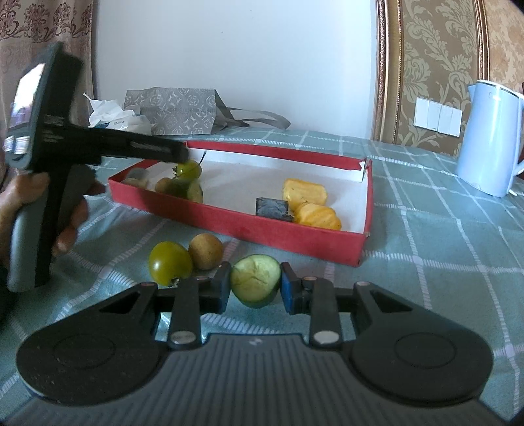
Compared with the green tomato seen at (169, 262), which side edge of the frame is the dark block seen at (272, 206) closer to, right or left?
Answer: Right
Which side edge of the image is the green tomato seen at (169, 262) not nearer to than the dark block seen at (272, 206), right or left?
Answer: Right
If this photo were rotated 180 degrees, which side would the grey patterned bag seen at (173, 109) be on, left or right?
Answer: Right
